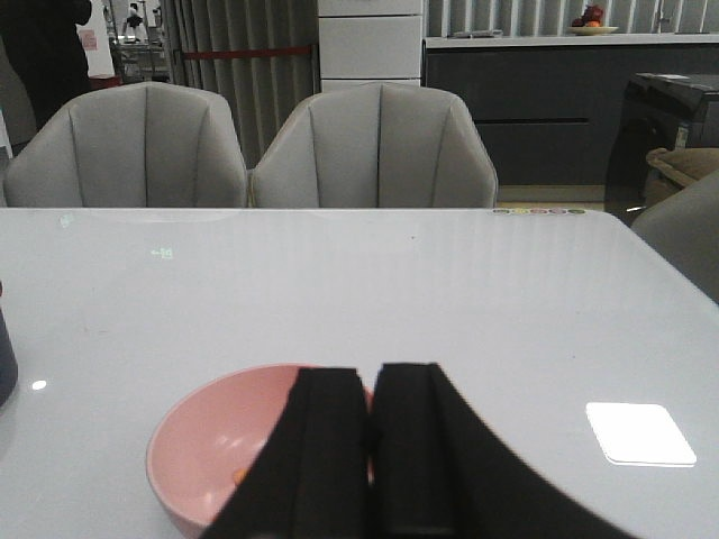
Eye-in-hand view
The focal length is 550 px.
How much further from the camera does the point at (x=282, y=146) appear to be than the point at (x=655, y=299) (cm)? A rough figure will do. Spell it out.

Fifty-two centimetres.

